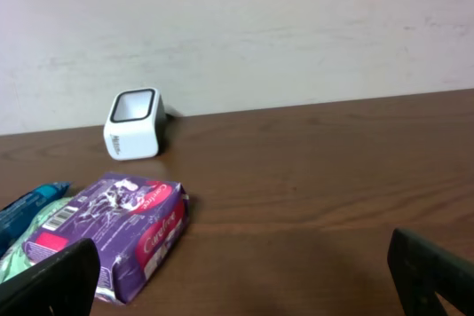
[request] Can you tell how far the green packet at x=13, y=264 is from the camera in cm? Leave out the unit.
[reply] 29.2
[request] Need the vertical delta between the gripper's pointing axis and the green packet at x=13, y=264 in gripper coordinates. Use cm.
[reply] down: 15.1
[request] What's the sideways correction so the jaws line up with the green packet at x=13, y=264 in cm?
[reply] left: 22.9
